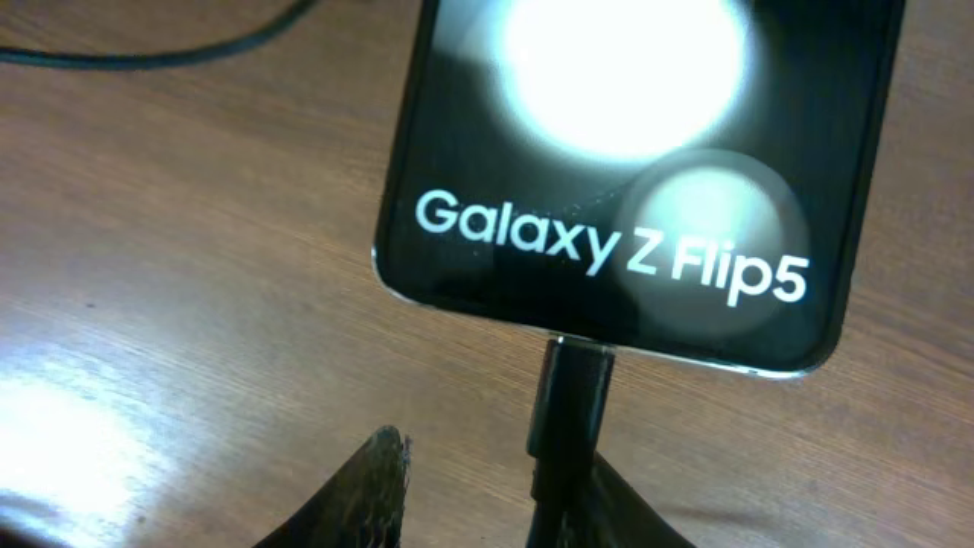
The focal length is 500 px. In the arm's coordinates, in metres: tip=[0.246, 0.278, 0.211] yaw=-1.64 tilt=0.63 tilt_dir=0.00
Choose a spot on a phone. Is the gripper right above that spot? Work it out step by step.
Phone: at (636, 136)
Where the gripper would land: (502, 399)
Offset right in the image ≈ 0.026 m
Offset up in the image ≈ 0.051 m
Image right, in the arm's axes = (cos(yaw), sin(yaw)) = (cos(-1.64), sin(-1.64)) = (-0.069, -0.998)
Image up, in the arm's axes = (-sin(yaw), cos(yaw)) = (0.998, -0.069)
Move = offset right * image right + offset up * image up = 0.026 * (-0.069, -0.998) + 0.051 * (0.998, -0.069) = (0.049, -0.029) m
Goal = tip + move = (0.246, 0.278) + (0.049, -0.029) = (0.295, 0.249) m
Length of the move = sqrt(0.049^2 + (-0.029)^2) = 0.057 m
Lined up (within 0.02 m)? 0.057 >= 0.02, so no
